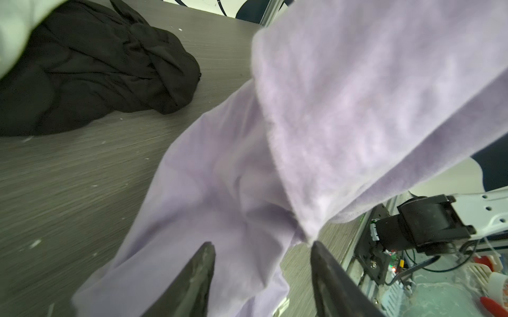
Q: Give the along-axis distance from the fingertip plane to the cloth at column 98, row 64. In inches, please.
A: 8.1 inches.
Q: image from the wrist: is it up or down to get on the cloth at column 98, row 64
A: Up.
Q: is the cloth at column 98, row 64 more right than the gripper fingers
Yes or no?
A: No.
